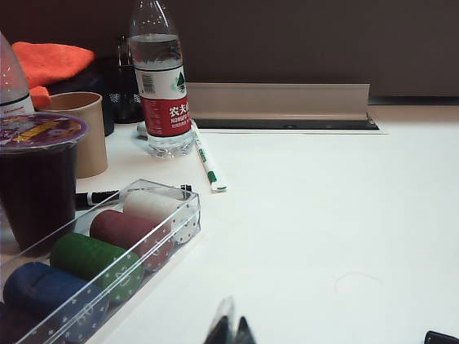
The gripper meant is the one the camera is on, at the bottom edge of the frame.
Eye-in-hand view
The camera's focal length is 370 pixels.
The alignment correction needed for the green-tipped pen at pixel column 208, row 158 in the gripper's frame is 7.7 cm left and 13.9 cm down.
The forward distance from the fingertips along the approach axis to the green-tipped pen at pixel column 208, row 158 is 40.1 cm.
